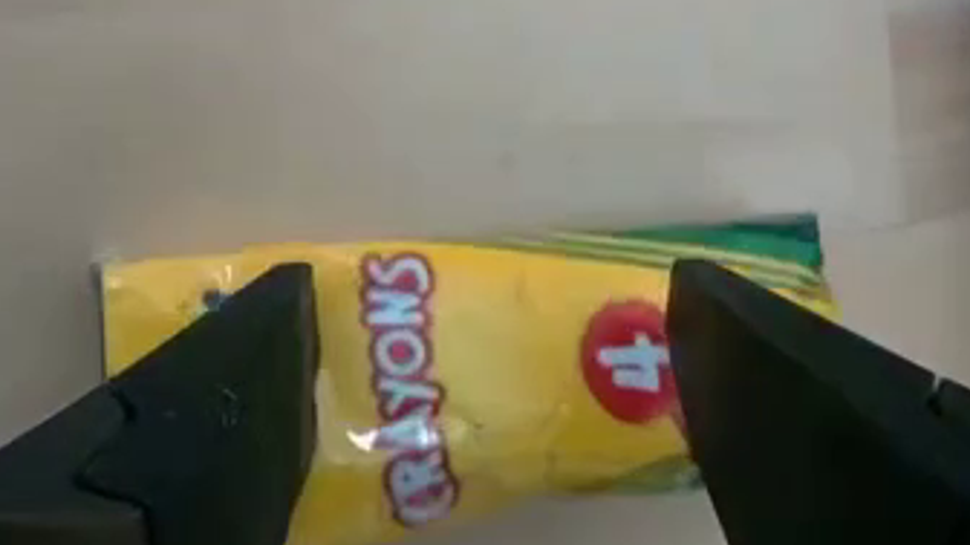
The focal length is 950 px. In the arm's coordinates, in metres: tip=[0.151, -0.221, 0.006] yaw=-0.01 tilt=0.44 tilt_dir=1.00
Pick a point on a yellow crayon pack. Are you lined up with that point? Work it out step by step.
Yellow crayon pack: pixel (472, 399)
Where the gripper would land: (495, 305)
Error right in the image: about -0.003 m
Error up in the image: about -0.011 m
Image right, in the arm's axes = (cos(yaw), sin(yaw)) = (cos(-0.01), sin(-0.01)) = (1.000, -0.010)
Image up, in the arm's axes = (-sin(yaw), cos(yaw)) = (0.010, 1.000)
Move = error right * image right + error up * image up = -0.003 * (1.000, -0.010) + (-0.011) * (0.010, 1.000) = (-0.003, -0.011) m
Goal = tip + move = (0.151, -0.221) + (-0.003, -0.011) = (0.148, -0.232) m
Length of the move = sqrt((-0.003)^2 + (-0.011)^2) = 0.011 m
Lined up (within 0.02 m)? 0.011 < 0.02, so yes
